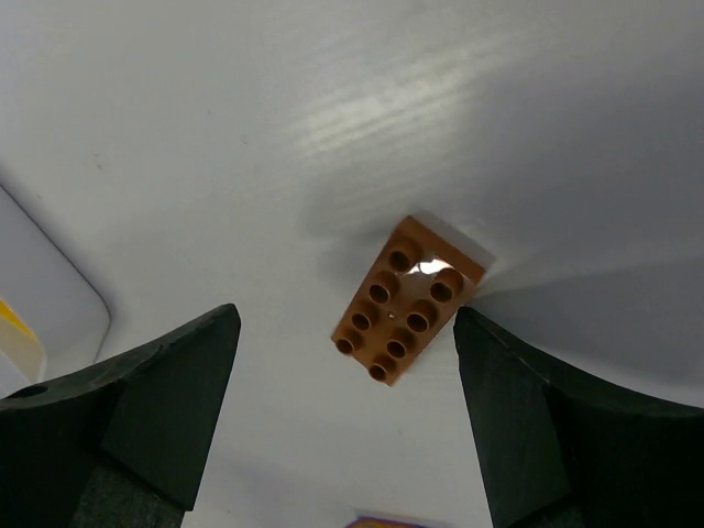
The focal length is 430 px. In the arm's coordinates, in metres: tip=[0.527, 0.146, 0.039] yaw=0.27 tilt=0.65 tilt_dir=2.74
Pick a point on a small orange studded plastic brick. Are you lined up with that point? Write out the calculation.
Small orange studded plastic brick: pixel (419, 281)
Where the gripper would land if lowered vertically: (360, 301)
Gap right in the image ≈ 0.020 m
Gap up in the image ≈ 0.014 m
Image right, in the arm's axes = (cos(yaw), sin(yaw)) = (cos(0.27), sin(0.27)) = (0.964, 0.267)
Image up, in the arm's axes = (-sin(yaw), cos(yaw)) = (-0.267, 0.964)
Move = gap right × image right + gap up × image up = 0.020 × (0.964, 0.267) + 0.014 × (-0.267, 0.964) = (0.016, 0.019) m
Goal = tip + move = (0.527, 0.146) + (0.016, 0.019) = (0.543, 0.165) m
Length of the move = √(0.016² + 0.019²) = 0.025 m
Lined up (within 0.02 m)? 0.025 ≥ 0.02, so no
